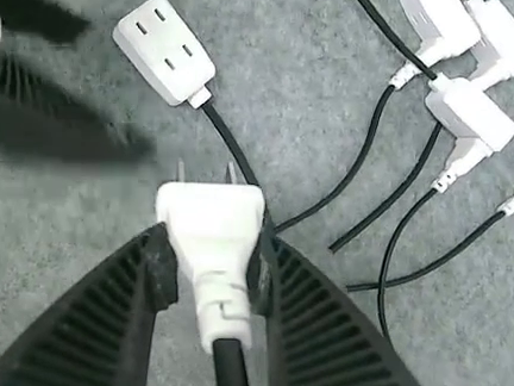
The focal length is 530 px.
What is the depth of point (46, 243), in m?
0.260
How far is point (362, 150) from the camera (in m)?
0.328
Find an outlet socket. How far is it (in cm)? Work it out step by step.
Location: (163, 50)
Edges: (133, 10), (196, 92)
Size in the image = sqrt((196 - 133)^2 + (92 - 10)^2) = 103 px
Actual size ≈ 4.9 cm
Distance = focal length * actual size / size in the image = 530 * 4.9 / 103 = 25.2 cm
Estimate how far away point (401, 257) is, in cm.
33.8
